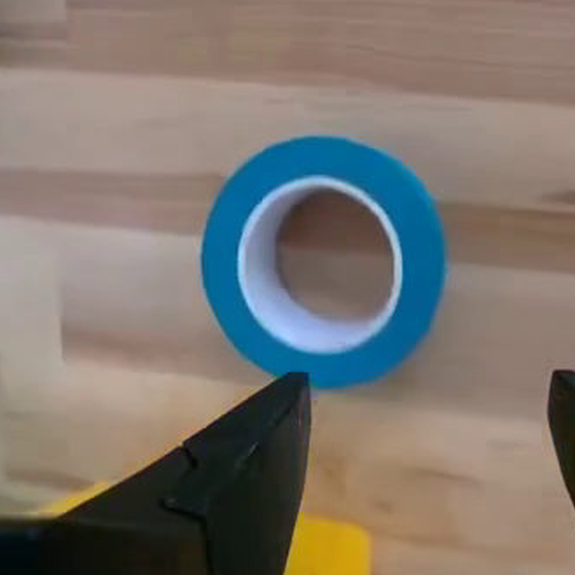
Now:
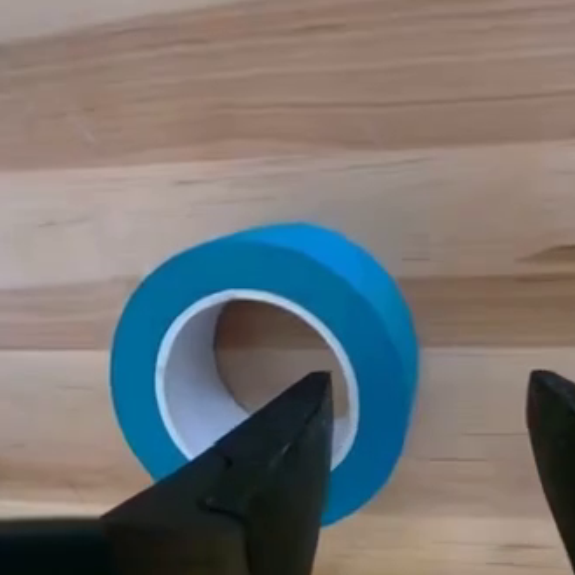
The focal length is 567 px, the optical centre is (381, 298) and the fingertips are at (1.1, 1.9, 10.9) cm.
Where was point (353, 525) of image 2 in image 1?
[366, 403]
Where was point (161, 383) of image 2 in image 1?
[243, 264]
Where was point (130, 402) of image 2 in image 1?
[216, 281]
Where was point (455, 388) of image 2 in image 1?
[473, 301]
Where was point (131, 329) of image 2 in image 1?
[219, 218]
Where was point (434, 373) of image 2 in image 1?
[456, 286]
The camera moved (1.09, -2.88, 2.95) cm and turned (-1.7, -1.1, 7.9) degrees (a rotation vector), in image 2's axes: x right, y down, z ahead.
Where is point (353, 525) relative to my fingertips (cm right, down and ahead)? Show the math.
In image 1: (366, 403)
Lens distortion: small
With the camera's turn undone = (366, 403) rotated by (1.7, 1.1, -7.9) degrees = (390, 386)
Parallax in y = 386 - 525 = -139 px
Pixels from centre = 386 - 298 = 88 px
Depth = (focal length * move down - pixels from centre * move ahead) / parallax = (567 * (-2.88) - 88 * 2.95) / (-139) = (-1632.96 - 259.6) / (-139) = -1892.56 / (-139) = 13.6 cm
Right of the camera = (x - centre x) * depth / focal length = (353 - 381) * 13.6 / 567 = -0.7 cm
Down from the camera = (y - centre y) * depth / focal length = (525 - 298) * 13.6 / 567 = 5.4 cm
From the fingertips = (right, down, depth) - fingertips = (-0.7, 5.4, 13.6) - (1.1, 1.9, 10.9) = (-1.8, 3.5, 2.7) cm
Is that point where the fingertips would close? no
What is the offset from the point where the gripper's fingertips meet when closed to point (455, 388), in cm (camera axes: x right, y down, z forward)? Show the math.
In image 1: (473, 301)
Lens distortion: small
With the camera's turn undone = (473, 301) rotated by (1.7, 1.1, -7.9) degrees = (483, 271)
Parallax in y = 271 - 388 = -117 px
Pixels from centre = 271 - 298 = -27 px
Depth = (focal length * move down - pixels from centre * move ahead) / parallax = (567 * (-2.88) - (-27) * 2.95) / (-117) = (-1632.96 - (-79.65)) / (-117) = -1553.31 / (-117) = 13.3 cm
Right of the camera = (x - centre x) * depth / focal length = (455 - 381) * 13.3 / 567 = 1.7 cm
Down from the camera = (y - centre y) * depth / focal length = (388 - 298) * 13.3 / 567 = 2.1 cm
From the fingertips = (right, down, depth) - fingertips = (1.7, 2.1, 13.3) - (1.1, 1.9, 10.9) = (0.6, 0.2, 2.4) cm
Is that point where the fingertips would close? no
